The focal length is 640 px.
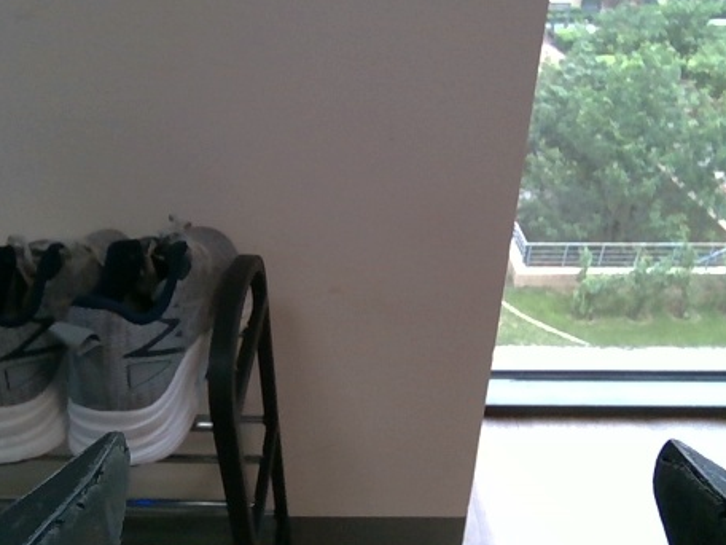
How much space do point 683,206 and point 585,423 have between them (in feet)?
1.388

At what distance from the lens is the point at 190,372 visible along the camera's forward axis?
45.8 centimetres

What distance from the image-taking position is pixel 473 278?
639 millimetres

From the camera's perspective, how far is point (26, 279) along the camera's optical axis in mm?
450

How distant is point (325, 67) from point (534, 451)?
0.836 meters

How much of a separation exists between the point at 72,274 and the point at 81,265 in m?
0.015

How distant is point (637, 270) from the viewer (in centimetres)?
115.0

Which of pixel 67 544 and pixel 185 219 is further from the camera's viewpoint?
pixel 185 219

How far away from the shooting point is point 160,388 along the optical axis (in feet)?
1.432

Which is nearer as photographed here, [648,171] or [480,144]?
[480,144]

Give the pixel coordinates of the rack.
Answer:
[241, 400]

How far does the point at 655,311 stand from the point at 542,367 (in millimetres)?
232

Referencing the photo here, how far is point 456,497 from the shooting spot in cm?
83.7

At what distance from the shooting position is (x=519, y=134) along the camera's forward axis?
0.567 meters

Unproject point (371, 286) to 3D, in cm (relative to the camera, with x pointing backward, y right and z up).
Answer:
(-63.3, 0.8, -1.4)

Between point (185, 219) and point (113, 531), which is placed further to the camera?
point (185, 219)

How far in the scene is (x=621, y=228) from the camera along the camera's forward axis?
109.5cm

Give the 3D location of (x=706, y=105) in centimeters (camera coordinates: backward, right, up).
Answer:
(-97.7, 51.2, 24.8)
